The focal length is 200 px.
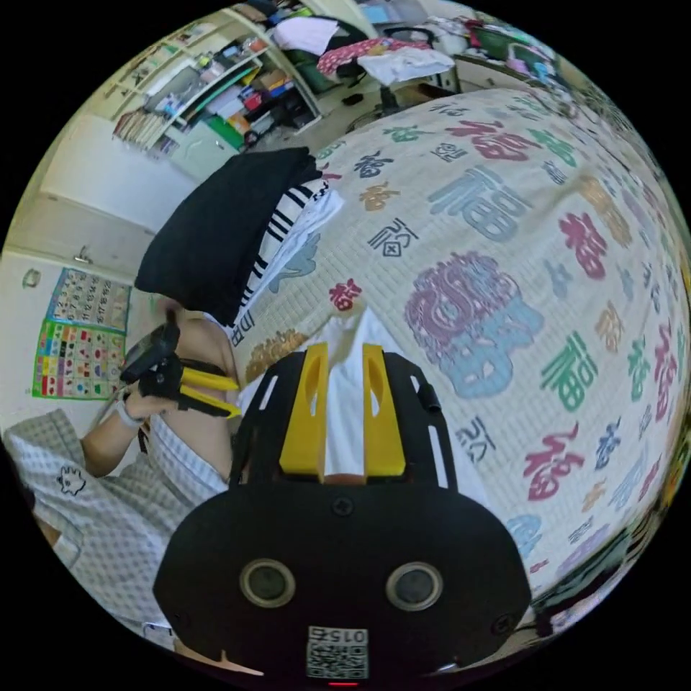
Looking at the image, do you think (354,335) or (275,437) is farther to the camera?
(354,335)

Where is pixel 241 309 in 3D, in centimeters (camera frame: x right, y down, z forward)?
(-20.4, -8.5, 38.1)

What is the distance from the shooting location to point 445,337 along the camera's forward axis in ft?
0.813

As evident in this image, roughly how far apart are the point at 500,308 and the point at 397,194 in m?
0.254

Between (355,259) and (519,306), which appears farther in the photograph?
(355,259)

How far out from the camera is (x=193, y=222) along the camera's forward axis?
0.792 feet

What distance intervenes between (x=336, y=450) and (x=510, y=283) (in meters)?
0.354

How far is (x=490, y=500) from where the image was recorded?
0.198 meters

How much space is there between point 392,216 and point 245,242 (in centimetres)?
25.5

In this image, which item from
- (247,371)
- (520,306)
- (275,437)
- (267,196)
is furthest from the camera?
(247,371)

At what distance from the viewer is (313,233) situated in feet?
1.107

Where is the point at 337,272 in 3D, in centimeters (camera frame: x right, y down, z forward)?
(-0.6, -12.7, 31.2)

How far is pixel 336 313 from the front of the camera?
30.7 cm

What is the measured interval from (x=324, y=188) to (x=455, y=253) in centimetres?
26.5

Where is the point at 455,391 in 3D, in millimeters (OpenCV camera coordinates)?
(148, 51, 238)

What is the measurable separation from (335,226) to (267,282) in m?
0.164

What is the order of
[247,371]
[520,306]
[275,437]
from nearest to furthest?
1. [275,437]
2. [520,306]
3. [247,371]

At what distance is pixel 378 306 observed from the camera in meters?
0.284

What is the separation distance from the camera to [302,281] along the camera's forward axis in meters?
0.335

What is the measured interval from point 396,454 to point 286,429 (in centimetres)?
4.1

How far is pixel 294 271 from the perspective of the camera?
1.129ft

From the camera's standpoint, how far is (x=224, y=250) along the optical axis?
287 mm

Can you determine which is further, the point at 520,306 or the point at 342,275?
the point at 342,275
